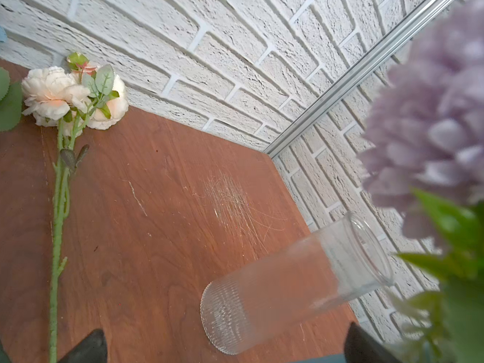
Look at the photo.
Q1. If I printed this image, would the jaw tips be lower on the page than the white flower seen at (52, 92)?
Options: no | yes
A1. yes

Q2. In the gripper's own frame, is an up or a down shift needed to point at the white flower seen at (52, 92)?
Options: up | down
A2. up

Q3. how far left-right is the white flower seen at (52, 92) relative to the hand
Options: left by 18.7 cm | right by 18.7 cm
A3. left by 18.7 cm

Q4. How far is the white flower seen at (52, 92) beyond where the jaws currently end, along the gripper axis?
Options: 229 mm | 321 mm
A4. 229 mm

